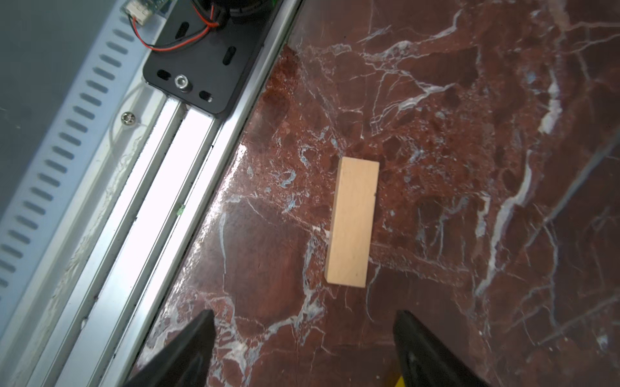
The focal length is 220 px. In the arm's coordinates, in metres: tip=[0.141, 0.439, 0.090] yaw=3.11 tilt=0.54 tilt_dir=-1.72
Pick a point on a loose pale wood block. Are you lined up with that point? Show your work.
Loose pale wood block: pixel (353, 223)
Spot straight below the gripper: (297, 269)
Gap right in the image ≈ 0.042 m
Gap up in the image ≈ 0.035 m
Image right, in the arm's axes = (cos(yaw), sin(yaw)) = (cos(3.11), sin(3.11)) = (-1.000, 0.032)
Image up, in the arm's axes = (-sin(yaw), cos(yaw)) = (-0.032, -1.000)
Move = gap right · image right + gap up · image up = 0.042 · (-1.000, 0.032) + 0.035 · (-0.032, -1.000) = (-0.043, -0.034) m
New position = tip + move = (0.141, 0.439) + (-0.043, -0.034) = (0.098, 0.405) m
Length of the move = √((-0.043)² + (-0.034)²) = 0.055 m
Lined up (within 0.02 m)? 0.055 ≥ 0.02, so no
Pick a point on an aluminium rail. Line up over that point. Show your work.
Aluminium rail: pixel (150, 167)
Spot straight below the gripper: (297, 269)
Gap right in the image ≈ -0.115 m
Gap up in the image ≈ 0.074 m
Image right, in the arm's axes = (cos(yaw), sin(yaw)) = (cos(3.11), sin(3.11)) = (-1.000, 0.032)
Image up, in the arm's axes = (-sin(yaw), cos(yaw)) = (-0.032, -1.000)
Move = gap right · image right + gap up · image up = -0.115 · (-1.000, 0.032) + 0.074 · (-0.032, -1.000) = (0.113, -0.078) m
New position = tip + move = (0.141, 0.439) + (0.113, -0.078) = (0.254, 0.361) m
Length of the move = √(0.113² + (-0.078)²) = 0.137 m
Lined up already (within 0.02 m)? 0.137 ≥ 0.02, so no
